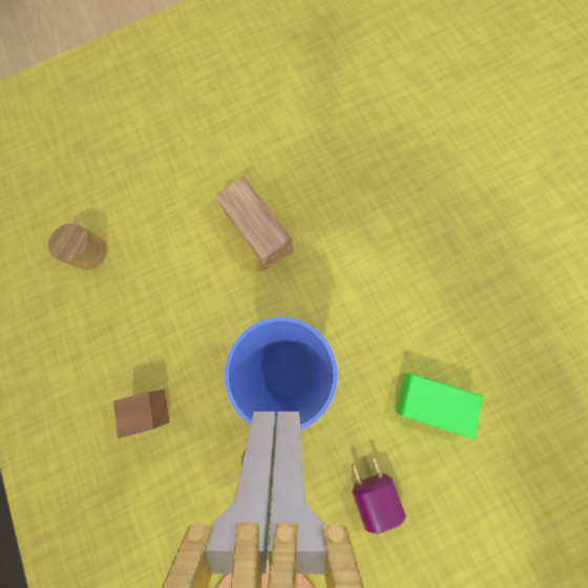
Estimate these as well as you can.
Question: Give me the range from the camera to the cup at 281,371. Give it in cm. Just the number.
Answer: 31.6

Question: How far from the cup at 281,371 is the plug at 377,501 (cm)? Just the number.
Answer: 13.6

Question: Quick one: the block at 439,405 or the cylinder at 77,247, which is farther out from the camera?
Answer: cylinder

Question: What is the depth value of the plug at 377,501 (cm)? Just the number.
Answer: 26.7

Question: When you look at this photo, can you tell me which of the two, the spot at pixel 288,114 or the spot at pixel 119,574, is positioned farther away from the camera that took it?
Answer: spot at pixel 288,114

